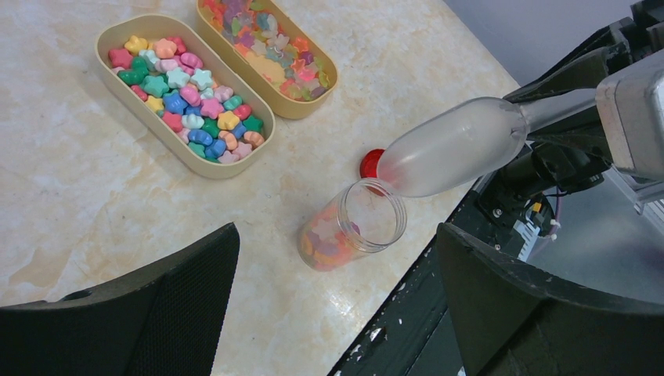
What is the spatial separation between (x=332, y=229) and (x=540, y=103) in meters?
0.191

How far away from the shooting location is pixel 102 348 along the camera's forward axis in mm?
62

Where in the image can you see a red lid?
[371,163]

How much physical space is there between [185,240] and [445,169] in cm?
24.9

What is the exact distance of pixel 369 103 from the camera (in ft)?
1.643

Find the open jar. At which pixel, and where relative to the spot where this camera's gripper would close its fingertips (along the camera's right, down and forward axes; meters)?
[329, 239], offset (-0.007, 0.027, 0.159)

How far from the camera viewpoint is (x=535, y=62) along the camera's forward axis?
2.350 feet

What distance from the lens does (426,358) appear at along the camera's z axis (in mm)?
379

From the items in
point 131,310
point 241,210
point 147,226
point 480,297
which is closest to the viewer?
point 131,310

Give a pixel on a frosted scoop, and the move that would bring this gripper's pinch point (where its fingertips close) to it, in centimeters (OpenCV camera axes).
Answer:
[454,149], offset (9.0, -4.9, 10.9)

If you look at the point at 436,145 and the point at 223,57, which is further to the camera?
the point at 223,57

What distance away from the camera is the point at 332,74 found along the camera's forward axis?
0.443 meters

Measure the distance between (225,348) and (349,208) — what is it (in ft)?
0.568

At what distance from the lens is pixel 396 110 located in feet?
1.701

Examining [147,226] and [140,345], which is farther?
[147,226]

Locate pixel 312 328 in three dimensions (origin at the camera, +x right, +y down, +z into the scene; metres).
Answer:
(-0.025, 0.144, 0.347)

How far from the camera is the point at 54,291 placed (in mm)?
273

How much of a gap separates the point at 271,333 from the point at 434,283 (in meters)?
0.211

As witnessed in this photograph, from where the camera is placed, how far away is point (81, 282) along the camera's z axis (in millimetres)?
282

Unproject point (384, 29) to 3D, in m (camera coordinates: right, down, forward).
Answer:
(0.082, -0.275, 0.584)
